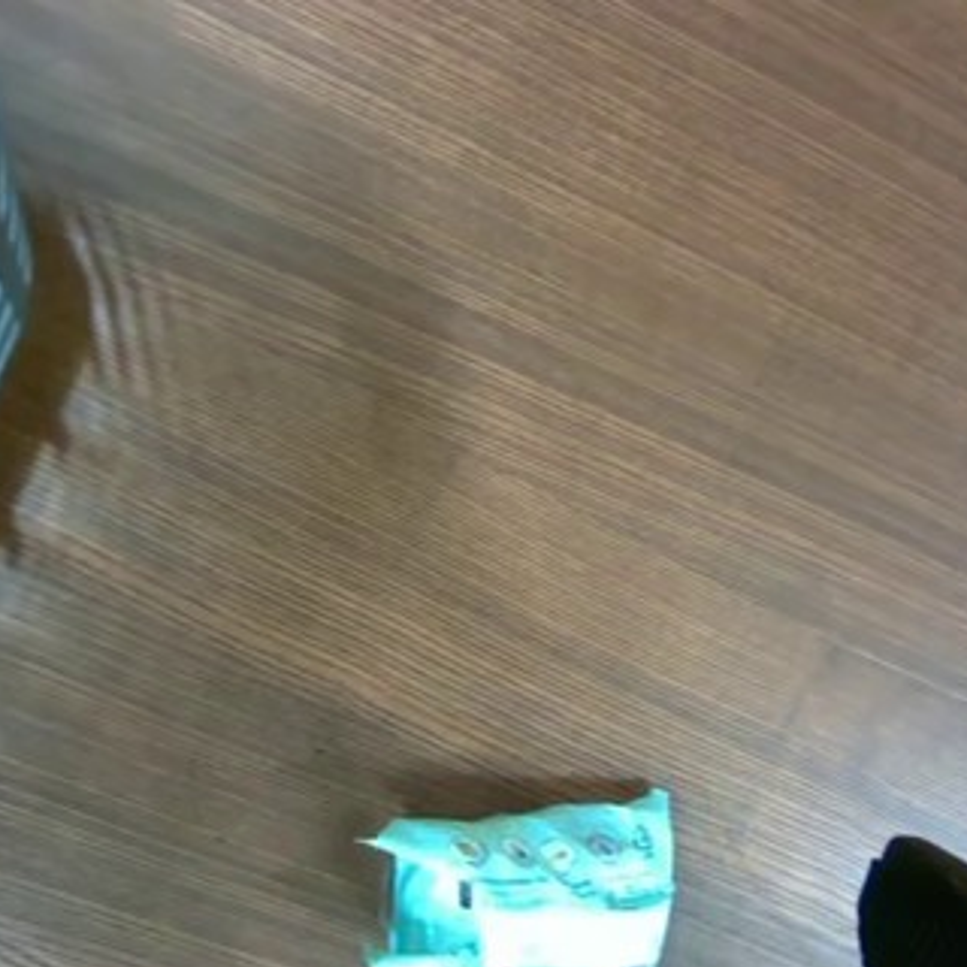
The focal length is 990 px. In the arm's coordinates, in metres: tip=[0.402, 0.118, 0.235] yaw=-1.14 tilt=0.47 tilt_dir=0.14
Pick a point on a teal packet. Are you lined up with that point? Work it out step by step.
Teal packet: at (521, 902)
Going straight down, the gripper lands at: (273, 636)
Offset right in the picture ≈ 0.077 m
Offset up in the picture ≈ -0.081 m
Picture right, in the arm's axes = (cos(yaw), sin(yaw)) = (cos(-1.14), sin(-1.14)) = (0.418, -0.909)
Picture up, in the arm's axes = (-sin(yaw), cos(yaw)) = (0.909, 0.418)
Move = offset right · picture right + offset up · picture up = 0.077 · (0.418, -0.909) + (-0.081) · (0.909, 0.418) = (-0.041, -0.104) m
Target = tip + move = (0.402, 0.118) + (-0.041, -0.104) = (0.361, 0.014) m
Length of the move = √((-0.041)² + (-0.104)²) = 0.112 m
Lined up (within 0.02 m)? 0.112 ≥ 0.02, so no
